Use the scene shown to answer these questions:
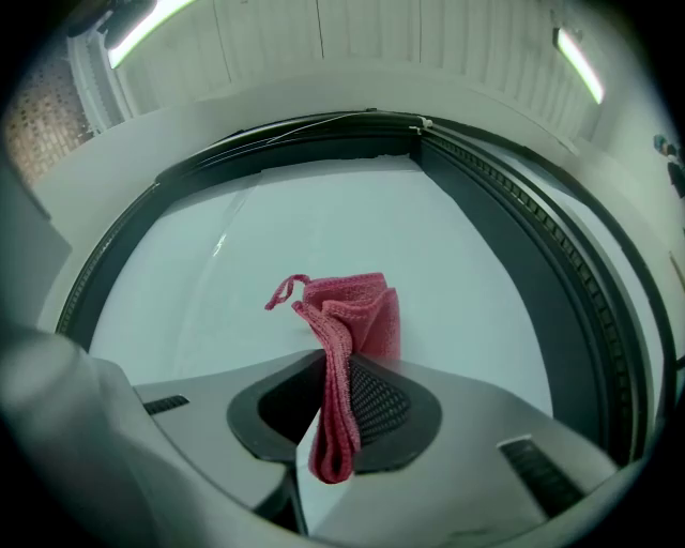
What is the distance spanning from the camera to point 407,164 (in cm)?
34.0

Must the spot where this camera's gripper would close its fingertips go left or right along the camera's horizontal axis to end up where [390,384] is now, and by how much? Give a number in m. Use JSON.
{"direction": "right", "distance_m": 0.028}

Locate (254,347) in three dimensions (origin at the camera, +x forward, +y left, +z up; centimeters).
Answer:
(13.1, 8.2, -7.0)

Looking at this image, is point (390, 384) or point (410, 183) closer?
point (390, 384)

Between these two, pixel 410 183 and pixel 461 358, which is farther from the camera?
pixel 410 183

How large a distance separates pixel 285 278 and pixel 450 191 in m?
0.31

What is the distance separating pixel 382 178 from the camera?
29.8 centimetres

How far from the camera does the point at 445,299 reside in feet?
0.47

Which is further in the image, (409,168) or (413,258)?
(409,168)

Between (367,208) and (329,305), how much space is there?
0.18m

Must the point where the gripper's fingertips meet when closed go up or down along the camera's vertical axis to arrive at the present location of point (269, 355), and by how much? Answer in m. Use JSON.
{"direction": "down", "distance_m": 0.022}

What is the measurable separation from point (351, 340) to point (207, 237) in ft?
0.98

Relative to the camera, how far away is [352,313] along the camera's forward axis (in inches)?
4.23

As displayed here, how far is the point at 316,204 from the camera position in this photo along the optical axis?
253 millimetres

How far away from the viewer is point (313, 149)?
345 millimetres

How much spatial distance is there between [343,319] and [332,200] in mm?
213

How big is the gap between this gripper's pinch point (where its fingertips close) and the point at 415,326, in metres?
0.08

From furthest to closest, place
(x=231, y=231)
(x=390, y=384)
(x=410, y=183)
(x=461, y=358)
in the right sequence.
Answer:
(x=410, y=183)
(x=231, y=231)
(x=461, y=358)
(x=390, y=384)

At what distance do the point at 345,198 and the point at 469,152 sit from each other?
0.725 feet

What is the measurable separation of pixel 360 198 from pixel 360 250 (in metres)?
0.12

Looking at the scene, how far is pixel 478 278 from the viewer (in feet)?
0.51

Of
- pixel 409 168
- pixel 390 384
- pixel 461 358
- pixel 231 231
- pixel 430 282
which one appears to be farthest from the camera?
pixel 409 168

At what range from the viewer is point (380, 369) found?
0.08 meters

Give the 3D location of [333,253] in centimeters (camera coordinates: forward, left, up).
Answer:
(19.0, 1.1, 2.2)

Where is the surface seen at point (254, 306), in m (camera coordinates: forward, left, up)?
(0.155, 0.092, -0.037)

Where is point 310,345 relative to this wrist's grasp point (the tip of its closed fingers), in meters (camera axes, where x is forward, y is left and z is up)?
(0.025, 0.020, -0.011)

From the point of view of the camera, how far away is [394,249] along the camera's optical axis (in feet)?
0.61
